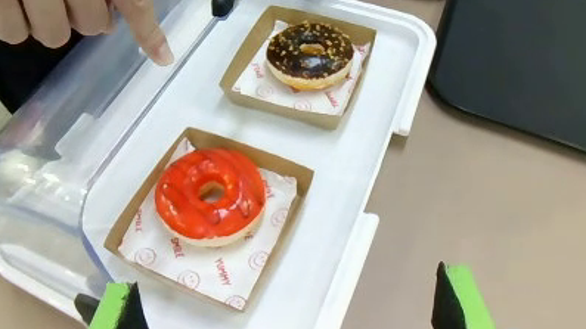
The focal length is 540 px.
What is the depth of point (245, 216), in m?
0.435
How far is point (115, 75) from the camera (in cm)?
32.8
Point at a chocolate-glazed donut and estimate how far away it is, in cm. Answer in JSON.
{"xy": [309, 55], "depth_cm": 56.1}
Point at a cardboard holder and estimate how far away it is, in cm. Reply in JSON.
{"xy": [363, 36], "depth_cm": 59.3}
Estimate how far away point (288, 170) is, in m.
0.471
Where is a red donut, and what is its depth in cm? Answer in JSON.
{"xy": [210, 192], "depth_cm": 46.3}
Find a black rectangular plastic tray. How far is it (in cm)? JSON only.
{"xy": [532, 58], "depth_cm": 59.4}
